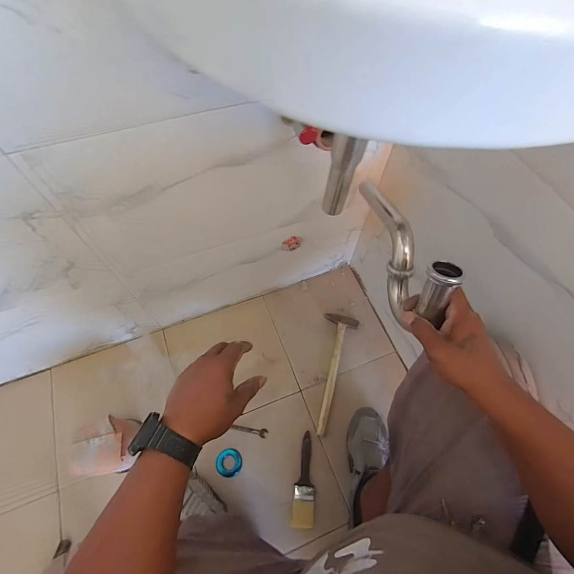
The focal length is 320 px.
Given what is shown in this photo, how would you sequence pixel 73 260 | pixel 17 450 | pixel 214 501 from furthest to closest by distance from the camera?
pixel 17 450
pixel 214 501
pixel 73 260

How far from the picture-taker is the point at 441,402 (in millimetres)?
471

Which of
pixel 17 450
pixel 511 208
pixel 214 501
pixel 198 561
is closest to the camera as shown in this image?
pixel 198 561

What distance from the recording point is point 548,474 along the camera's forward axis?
1.058ft

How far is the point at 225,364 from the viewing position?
0.39 meters

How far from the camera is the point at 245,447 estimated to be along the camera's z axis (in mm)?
783

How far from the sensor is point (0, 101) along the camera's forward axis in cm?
34.5

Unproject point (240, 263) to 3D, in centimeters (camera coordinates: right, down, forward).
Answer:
(-11.4, -5.9, 78.6)

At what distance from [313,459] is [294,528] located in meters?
0.14

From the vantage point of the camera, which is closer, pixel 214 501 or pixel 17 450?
pixel 214 501

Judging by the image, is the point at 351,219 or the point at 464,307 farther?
the point at 351,219

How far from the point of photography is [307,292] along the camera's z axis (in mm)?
993

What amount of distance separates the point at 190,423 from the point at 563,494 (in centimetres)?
38.0

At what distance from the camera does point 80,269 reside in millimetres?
597

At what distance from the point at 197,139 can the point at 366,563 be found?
567mm

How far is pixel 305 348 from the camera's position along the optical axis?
3.056 ft

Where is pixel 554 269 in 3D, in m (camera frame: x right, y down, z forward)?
(0.345, -0.022, 0.413)

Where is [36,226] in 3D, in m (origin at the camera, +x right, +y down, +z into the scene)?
(-0.380, -0.091, 0.485)

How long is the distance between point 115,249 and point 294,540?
28.29 inches

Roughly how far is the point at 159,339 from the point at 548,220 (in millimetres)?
873

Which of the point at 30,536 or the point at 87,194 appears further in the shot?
the point at 30,536

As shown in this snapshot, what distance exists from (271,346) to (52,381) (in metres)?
0.58

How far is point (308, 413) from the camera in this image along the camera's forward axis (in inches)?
32.28
